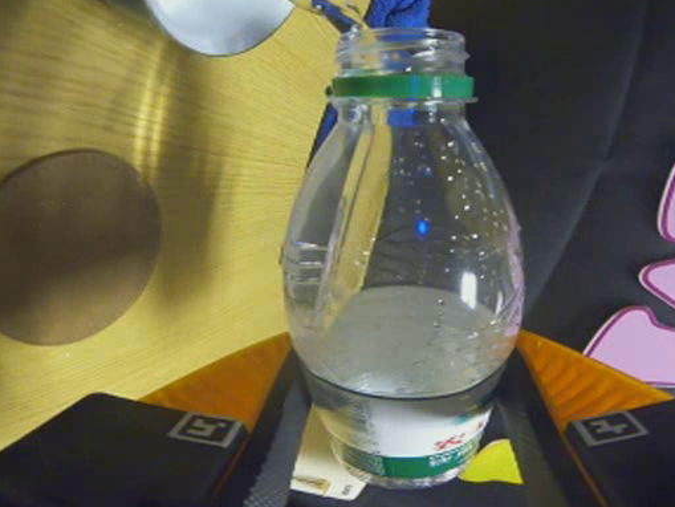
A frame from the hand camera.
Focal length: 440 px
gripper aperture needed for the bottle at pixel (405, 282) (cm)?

5.9 centimetres

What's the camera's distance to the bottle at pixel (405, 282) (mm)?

97 millimetres

